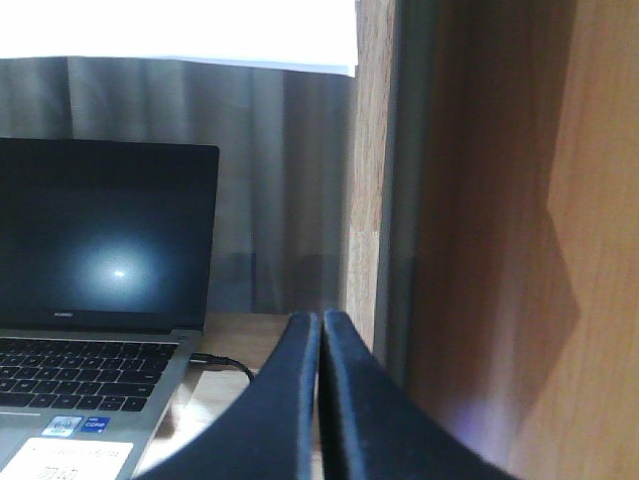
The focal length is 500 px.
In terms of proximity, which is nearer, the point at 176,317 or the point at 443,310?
the point at 176,317

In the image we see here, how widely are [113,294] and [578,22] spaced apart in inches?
19.81

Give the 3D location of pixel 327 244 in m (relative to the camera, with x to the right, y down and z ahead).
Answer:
(0.011, 0.007, 0.706)

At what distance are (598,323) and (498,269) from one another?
0.127 metres

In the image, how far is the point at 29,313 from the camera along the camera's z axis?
53.8 cm

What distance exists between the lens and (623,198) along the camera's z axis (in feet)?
1.085

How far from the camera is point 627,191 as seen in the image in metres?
0.325

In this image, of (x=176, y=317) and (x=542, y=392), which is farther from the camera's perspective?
(x=176, y=317)

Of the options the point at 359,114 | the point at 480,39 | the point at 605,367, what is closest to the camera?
the point at 359,114

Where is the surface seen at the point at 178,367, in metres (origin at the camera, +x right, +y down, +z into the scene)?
(-0.135, 0.122, 0.482)

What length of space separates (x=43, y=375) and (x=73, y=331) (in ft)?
0.278

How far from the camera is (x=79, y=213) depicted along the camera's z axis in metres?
0.556

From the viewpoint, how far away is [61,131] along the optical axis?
2.100ft

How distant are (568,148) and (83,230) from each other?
48.8 centimetres

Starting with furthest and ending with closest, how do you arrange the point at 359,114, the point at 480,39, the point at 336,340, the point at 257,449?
the point at 480,39, the point at 359,114, the point at 336,340, the point at 257,449

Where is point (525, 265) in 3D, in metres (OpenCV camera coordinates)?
(0.180, 0.022, 0.436)

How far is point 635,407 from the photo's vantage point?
13.03 inches

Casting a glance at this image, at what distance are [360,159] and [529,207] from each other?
0.663ft

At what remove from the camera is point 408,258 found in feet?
2.280

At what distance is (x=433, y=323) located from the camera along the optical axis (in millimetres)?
676

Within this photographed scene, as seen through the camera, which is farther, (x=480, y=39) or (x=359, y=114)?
(x=480, y=39)

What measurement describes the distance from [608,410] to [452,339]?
0.255m

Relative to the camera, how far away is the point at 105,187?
563mm
